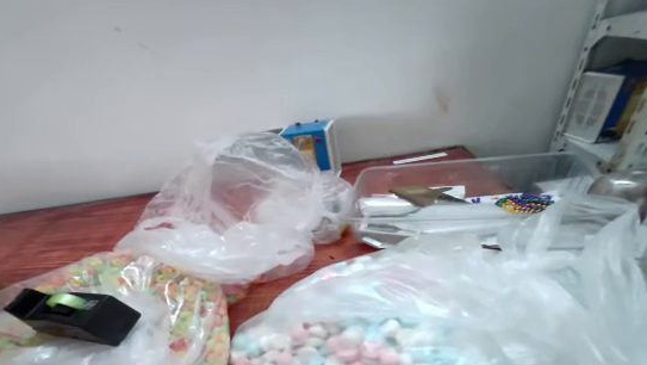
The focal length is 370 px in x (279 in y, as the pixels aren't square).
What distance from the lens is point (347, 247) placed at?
728mm

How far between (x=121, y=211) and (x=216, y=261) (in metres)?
0.848

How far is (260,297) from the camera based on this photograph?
0.580 metres

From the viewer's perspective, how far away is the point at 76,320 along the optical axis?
0.355 meters

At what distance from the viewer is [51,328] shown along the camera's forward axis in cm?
40.2

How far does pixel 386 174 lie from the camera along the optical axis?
868 mm

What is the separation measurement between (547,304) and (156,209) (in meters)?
0.721

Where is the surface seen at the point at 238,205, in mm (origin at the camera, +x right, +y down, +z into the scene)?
(-157, 53, 700)

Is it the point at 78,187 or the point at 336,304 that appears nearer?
the point at 336,304

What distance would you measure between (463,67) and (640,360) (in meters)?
0.975

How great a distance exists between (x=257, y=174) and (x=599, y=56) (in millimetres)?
871

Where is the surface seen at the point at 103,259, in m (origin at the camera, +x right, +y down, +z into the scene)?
(-0.354, 0.153, 0.554)

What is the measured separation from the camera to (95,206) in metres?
1.181

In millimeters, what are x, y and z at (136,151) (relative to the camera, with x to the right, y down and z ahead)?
(-508, -113, 1059)

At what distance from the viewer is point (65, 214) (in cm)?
112.9

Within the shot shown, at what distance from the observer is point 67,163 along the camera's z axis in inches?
41.81

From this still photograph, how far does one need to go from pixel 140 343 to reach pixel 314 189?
406mm

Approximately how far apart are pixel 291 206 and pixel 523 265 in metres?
0.362

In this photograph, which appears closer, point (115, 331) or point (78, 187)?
point (115, 331)

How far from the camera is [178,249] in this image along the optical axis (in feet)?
1.558
